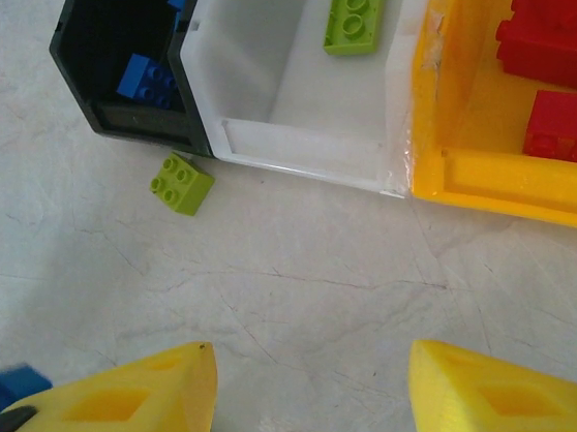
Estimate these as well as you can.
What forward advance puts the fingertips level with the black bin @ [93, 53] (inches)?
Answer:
9.1 in
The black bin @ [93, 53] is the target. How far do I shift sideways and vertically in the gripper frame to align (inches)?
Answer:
5.9 in to the left; 1.8 in up
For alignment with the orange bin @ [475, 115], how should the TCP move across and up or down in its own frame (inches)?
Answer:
3.4 in to the right; 0.9 in up
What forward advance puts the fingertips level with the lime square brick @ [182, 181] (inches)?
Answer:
7.1 in
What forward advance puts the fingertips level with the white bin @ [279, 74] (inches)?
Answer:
8.4 in
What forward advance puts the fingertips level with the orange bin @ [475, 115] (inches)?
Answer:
5.7 in
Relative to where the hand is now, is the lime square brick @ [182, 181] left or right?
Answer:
Left
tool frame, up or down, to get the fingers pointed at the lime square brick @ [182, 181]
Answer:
Down
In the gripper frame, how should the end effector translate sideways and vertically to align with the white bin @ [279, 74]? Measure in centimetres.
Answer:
1.9 cm to the left; 3.3 cm up
